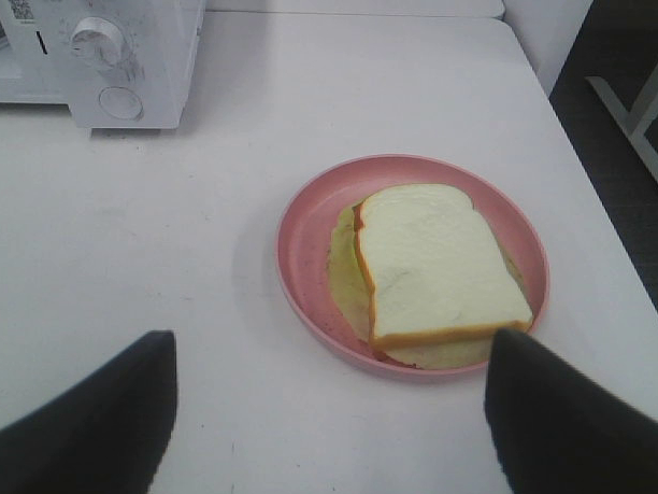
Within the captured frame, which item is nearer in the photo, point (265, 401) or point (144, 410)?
point (144, 410)

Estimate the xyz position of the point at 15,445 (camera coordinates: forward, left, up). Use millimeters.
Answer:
(74, 42, -27)

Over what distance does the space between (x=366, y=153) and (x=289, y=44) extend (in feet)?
0.666

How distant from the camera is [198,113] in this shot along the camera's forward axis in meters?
0.547

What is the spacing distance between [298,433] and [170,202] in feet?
0.756

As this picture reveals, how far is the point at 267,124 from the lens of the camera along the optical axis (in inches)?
21.35

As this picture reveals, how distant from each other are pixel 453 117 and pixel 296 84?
0.570 ft

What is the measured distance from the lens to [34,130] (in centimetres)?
51.9

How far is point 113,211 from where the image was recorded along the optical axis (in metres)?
0.463

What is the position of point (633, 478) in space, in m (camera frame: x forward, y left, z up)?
(0.070, -0.039, -0.030)

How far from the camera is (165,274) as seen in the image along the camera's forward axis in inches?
16.73

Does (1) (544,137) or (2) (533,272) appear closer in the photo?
(2) (533,272)

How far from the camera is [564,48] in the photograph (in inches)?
24.49

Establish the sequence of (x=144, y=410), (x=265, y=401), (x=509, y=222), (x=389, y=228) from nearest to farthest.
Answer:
1. (x=144, y=410)
2. (x=265, y=401)
3. (x=389, y=228)
4. (x=509, y=222)

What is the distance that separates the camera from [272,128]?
1.765 ft

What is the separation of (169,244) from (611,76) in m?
1.885

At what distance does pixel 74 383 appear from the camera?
14.53 inches

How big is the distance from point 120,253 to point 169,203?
6.2cm

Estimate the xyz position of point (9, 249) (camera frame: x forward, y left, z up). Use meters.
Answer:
(0.434, 0.254, -0.001)

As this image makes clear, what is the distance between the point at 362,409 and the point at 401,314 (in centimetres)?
7.0

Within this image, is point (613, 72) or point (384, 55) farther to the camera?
point (613, 72)

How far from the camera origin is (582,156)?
5.218 ft

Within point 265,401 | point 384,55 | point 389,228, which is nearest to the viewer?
point 265,401
